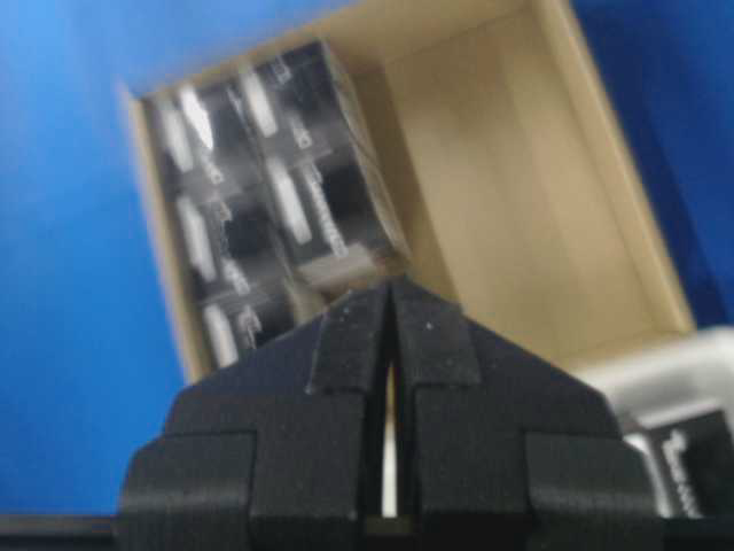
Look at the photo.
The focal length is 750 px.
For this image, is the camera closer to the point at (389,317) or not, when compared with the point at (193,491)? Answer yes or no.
No.
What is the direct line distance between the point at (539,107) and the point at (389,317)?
11.6 inches.
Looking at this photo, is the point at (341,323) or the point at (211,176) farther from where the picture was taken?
The point at (211,176).
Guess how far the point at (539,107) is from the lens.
15.8 inches.
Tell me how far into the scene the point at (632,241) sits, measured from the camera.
14.3 inches.
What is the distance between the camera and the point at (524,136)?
15.8 inches.
